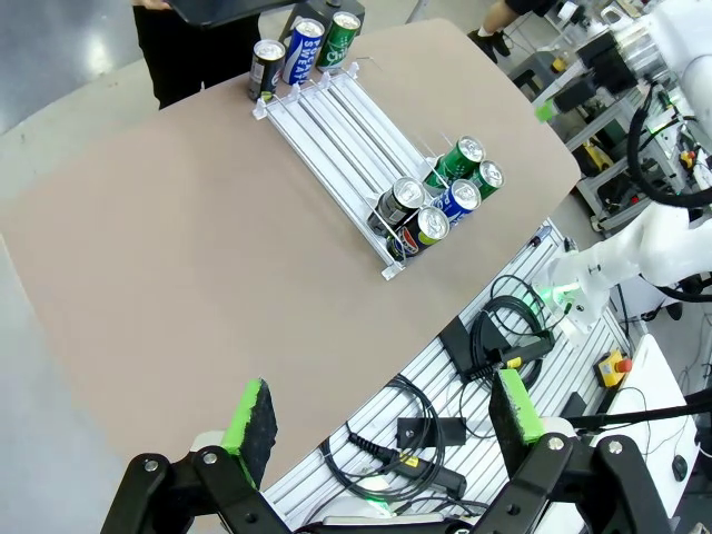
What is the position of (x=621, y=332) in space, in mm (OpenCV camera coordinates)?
(815, 187, 1042)

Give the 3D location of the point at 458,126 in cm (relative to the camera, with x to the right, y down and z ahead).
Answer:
(22.8, -31.8, 83.1)

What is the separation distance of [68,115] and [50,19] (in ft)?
2.854

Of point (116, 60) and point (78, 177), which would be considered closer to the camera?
point (78, 177)

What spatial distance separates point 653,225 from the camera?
678 millimetres

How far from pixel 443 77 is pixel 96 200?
0.785 meters

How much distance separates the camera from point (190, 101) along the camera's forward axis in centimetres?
63.2

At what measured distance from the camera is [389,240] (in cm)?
64.4

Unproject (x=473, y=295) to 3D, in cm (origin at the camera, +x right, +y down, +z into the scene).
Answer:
(21.3, 4.4, 70.7)

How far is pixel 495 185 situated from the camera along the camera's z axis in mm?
611

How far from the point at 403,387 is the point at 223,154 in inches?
20.97

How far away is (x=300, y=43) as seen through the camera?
624mm

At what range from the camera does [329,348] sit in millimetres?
592

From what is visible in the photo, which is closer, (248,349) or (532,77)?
(248,349)

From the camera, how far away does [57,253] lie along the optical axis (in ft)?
1.606

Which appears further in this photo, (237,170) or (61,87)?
(61,87)

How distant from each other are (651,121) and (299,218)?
2129 millimetres

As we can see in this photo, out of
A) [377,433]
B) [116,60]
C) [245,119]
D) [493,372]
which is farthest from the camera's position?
[116,60]

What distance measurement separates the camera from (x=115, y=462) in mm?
1110

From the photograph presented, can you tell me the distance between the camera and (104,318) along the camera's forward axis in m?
0.492

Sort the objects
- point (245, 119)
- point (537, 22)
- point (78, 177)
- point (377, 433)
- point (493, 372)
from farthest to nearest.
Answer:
point (537, 22) > point (493, 372) > point (377, 433) > point (245, 119) > point (78, 177)

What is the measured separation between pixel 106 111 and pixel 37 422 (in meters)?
1.322

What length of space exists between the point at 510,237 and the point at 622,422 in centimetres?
42.4
